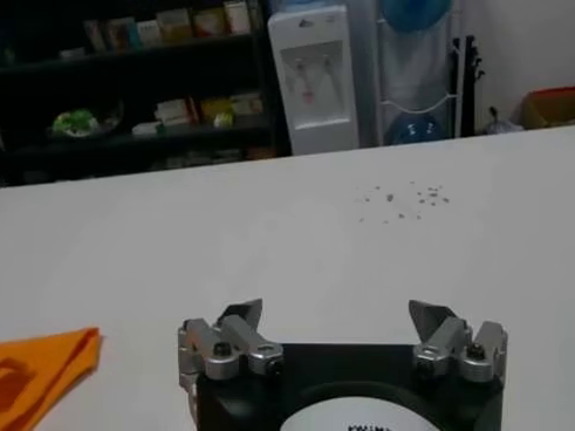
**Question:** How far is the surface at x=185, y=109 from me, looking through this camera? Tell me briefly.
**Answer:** In camera coordinates, the surface at x=185, y=109 has a depth of 194.9 cm.

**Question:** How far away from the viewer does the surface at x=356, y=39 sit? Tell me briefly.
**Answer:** The surface at x=356, y=39 lies at roughly 176.4 cm from the camera.

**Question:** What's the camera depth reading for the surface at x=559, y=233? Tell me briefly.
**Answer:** The surface at x=559, y=233 lies at roughly 37.9 cm from the camera.

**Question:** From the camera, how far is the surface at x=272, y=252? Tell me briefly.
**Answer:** The camera is separated from the surface at x=272, y=252 by 45.3 cm.

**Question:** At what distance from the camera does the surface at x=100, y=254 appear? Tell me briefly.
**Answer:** The distance between the lens and the surface at x=100, y=254 is 52.2 cm.

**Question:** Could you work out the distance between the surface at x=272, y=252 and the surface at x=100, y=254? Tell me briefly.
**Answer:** The Euclidean distance from the surface at x=272, y=252 to the surface at x=100, y=254 measures 23.8 cm.

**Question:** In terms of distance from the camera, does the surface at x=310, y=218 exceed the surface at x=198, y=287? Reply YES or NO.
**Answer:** YES.

